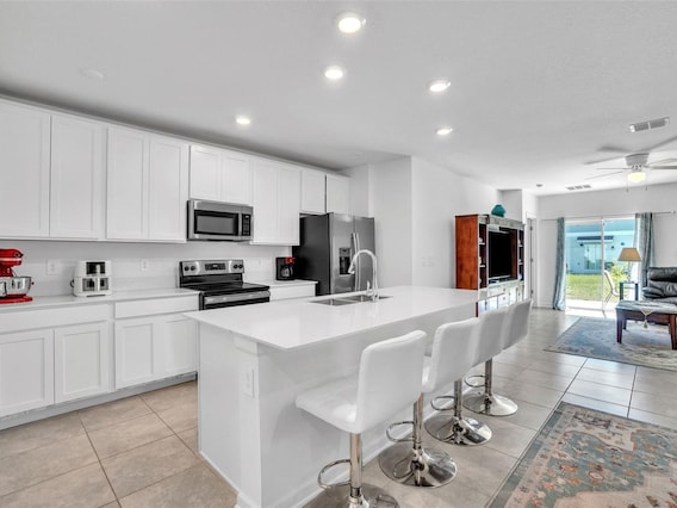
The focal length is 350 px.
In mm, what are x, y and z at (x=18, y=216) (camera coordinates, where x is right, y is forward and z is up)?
(-2520, 2756, 296)

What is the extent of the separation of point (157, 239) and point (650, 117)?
4.94 metres

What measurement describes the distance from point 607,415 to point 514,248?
14.7 feet

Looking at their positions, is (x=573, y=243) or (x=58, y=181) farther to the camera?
(x=573, y=243)

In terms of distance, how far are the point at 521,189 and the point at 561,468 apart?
6.32m

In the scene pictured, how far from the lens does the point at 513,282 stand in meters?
6.73

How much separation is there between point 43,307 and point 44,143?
133 cm

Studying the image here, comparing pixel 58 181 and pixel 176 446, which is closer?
pixel 176 446

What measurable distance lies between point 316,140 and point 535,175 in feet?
13.7

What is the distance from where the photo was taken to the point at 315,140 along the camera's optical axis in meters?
4.12

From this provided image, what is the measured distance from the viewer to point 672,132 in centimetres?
384

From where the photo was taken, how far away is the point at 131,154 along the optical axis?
3.34 meters

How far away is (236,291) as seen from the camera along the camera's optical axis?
372 centimetres

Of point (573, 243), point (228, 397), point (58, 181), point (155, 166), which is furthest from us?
point (573, 243)

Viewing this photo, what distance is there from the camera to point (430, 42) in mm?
2185

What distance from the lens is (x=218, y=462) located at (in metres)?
2.08

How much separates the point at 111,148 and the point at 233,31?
187 centimetres

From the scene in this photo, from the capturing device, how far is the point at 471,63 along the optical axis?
2.44 m

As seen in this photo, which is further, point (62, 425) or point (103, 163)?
point (103, 163)

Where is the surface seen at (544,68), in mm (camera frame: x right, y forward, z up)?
(1461, 2514, 1318)

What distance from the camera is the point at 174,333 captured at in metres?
3.35

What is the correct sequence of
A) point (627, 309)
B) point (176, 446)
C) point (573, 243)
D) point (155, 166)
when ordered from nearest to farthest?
1. point (176, 446)
2. point (155, 166)
3. point (627, 309)
4. point (573, 243)

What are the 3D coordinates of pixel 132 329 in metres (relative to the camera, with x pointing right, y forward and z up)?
(-1.82, 3.11, -0.67)
